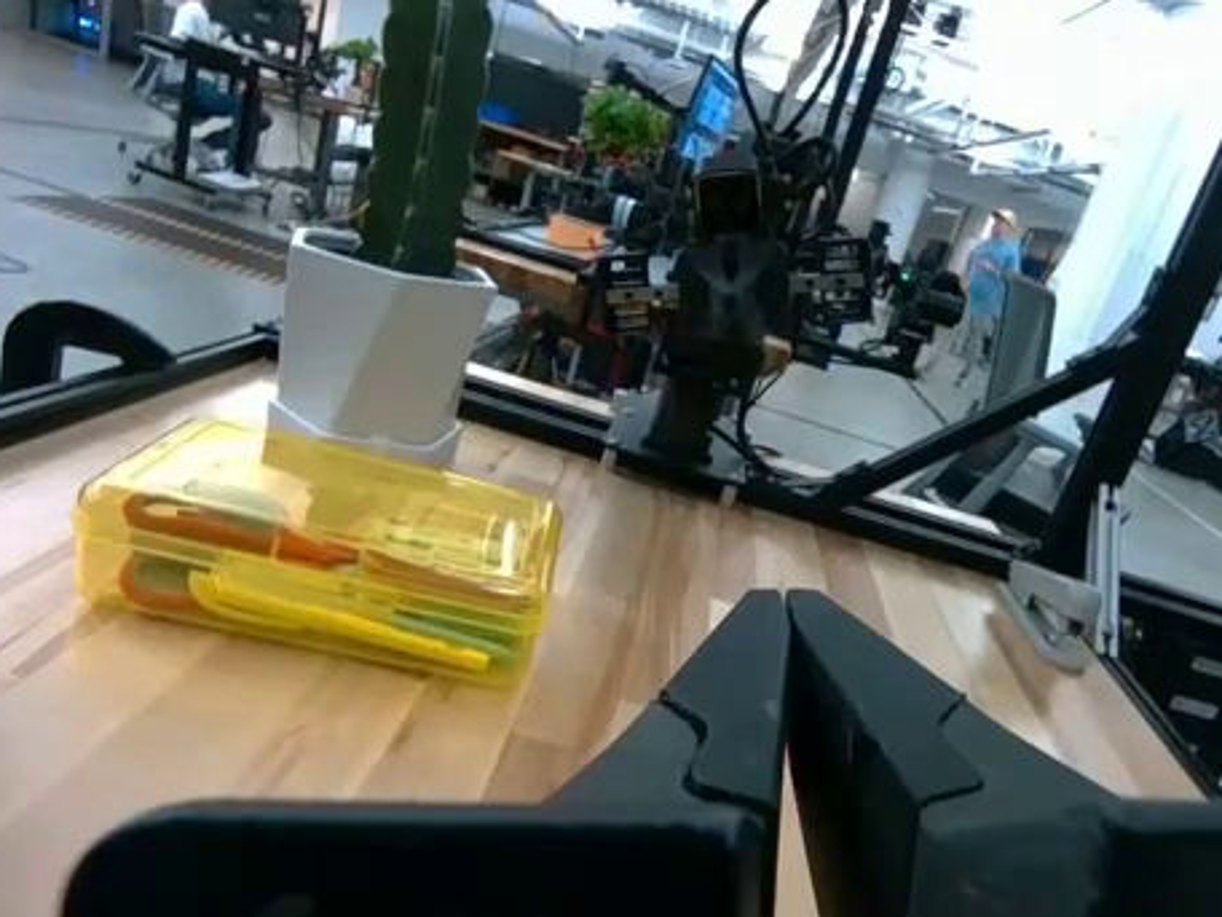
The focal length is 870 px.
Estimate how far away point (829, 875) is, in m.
0.082
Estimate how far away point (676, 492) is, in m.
0.741
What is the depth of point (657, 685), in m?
0.456
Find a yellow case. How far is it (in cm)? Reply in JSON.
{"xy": [274, 537], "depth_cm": 38.0}
